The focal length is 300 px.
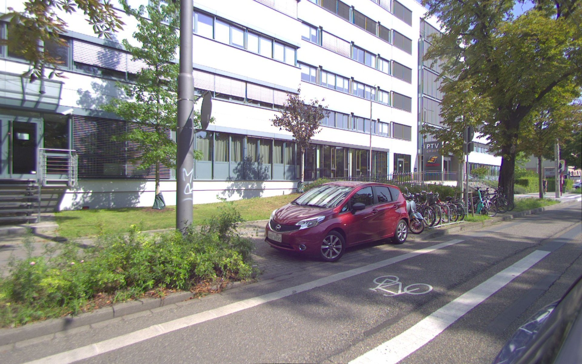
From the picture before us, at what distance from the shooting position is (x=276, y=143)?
19525 millimetres

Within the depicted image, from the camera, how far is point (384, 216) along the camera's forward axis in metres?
6.93

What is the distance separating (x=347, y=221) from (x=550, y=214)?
1330 cm

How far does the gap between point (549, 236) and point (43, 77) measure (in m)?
11.6

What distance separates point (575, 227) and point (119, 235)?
14.0 m

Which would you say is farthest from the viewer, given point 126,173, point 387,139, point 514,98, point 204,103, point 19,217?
point 387,139

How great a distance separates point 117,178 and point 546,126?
26.1 metres

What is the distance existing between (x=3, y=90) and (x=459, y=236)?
15903 mm

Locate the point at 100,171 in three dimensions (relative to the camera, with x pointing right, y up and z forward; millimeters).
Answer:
(-8166, 294, 13139)

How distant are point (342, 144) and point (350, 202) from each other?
18.4 m

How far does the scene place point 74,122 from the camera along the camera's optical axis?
12.6m

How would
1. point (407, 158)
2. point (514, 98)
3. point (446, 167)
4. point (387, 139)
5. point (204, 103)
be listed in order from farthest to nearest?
point (407, 158) → point (446, 167) → point (387, 139) → point (514, 98) → point (204, 103)

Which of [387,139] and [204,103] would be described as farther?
[387,139]

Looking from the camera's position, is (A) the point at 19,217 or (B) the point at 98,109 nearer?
(A) the point at 19,217

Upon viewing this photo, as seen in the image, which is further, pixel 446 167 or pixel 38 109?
pixel 446 167

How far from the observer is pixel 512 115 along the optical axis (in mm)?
15643

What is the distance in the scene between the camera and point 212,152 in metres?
16.6

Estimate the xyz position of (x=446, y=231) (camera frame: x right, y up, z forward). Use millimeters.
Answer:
(4802, -1532, 9055)

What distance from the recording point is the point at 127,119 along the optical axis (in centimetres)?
1160

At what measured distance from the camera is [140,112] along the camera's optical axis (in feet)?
34.5

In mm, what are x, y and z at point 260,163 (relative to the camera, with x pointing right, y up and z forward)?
(-1608, 862, 18520)

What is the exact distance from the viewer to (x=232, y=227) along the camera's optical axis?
917cm

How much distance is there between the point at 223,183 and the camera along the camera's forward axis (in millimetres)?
16766
